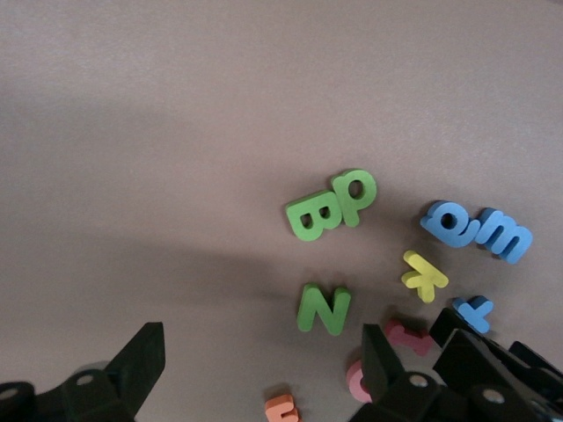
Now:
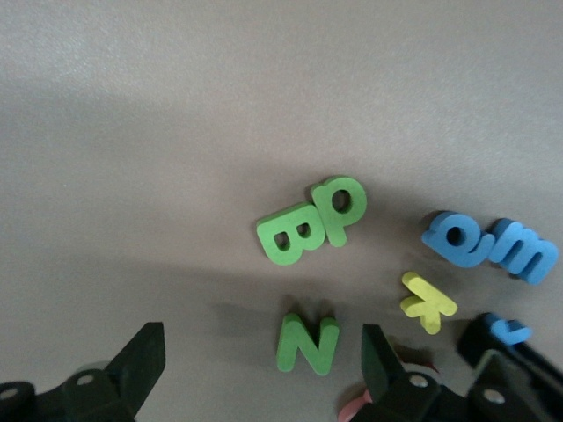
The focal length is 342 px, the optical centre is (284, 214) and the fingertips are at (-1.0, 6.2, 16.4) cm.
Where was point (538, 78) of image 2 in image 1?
[518, 93]
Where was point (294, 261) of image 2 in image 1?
[315, 238]
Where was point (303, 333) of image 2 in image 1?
[320, 299]
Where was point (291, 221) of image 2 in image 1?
[315, 204]
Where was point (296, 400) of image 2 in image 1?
[311, 358]
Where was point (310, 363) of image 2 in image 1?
[326, 325]
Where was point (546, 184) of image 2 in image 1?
[524, 180]
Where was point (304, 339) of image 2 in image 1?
[321, 304]
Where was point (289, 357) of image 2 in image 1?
[308, 319]
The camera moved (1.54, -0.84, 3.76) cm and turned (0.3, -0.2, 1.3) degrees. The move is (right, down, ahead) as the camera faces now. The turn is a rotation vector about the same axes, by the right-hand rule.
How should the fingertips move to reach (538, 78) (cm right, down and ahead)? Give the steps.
Same point in image 1: (518, 93)
Lens distortion: small
Corrected for the turn = (518, 93) rotated by (-0.3, 0.2, -1.3) degrees = (517, 89)
Parallax in x = 517 − 538 = -21 px
Pixels from centre = 517 − 284 = 233 px
Depth = (focal length × move right − pixels from centre × move ahead) ÷ parallax = (342 × 1.54 − 233 × 3.76) ÷ (-21) = (526.68 − 876.08) ÷ (-21) = -349.4 ÷ (-21) = 16.6 cm
Right of the camera ≈ 12.5 cm
Down from the camera ≈ -6.7 cm
From the fingertips = (right, down, depth) − fingertips = (12.5, -6.7, 16.6) − (-1.0, 6.2, 16.4) = (13.5, -12.9, 0.2) cm
Would the fingertips close on that exact spot? no
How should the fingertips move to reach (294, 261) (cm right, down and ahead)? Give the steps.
Same point in image 1: (315, 238)
Lens distortion: small
Corrected for the turn = (315, 238) rotated by (-0.3, 0.2, -1.3) degrees = (317, 239)
Parallax in x = 317 − 294 = 23 px
Pixels from centre = 317 − 284 = 33 px
Depth = (focal length × move right − pixels from centre × move ahead) ÷ parallax = (342 × 1.54 − 33 × 3.76) ÷ 23 = (526.68 − 124.08) ÷ 23 = 402.6 ÷ 23 = 17.5 cm
Right of the camera = (x − centre x) × depth ÷ focal length = (294 − 284) × 17.5 ÷ 342 = 0.5 cm
Down from the camera = (y − centre y) × depth ÷ focal length = (261 − 214) × 17.5 ÷ 342 = 2.4 cm
From the fingertips = (right, down, depth) − fingertips = (0.5, 2.4, 17.5) − (-1.0, 6.2, 16.4) = (1.5, -3.8, 1.1) cm
Would the fingertips close on that exact spot? no
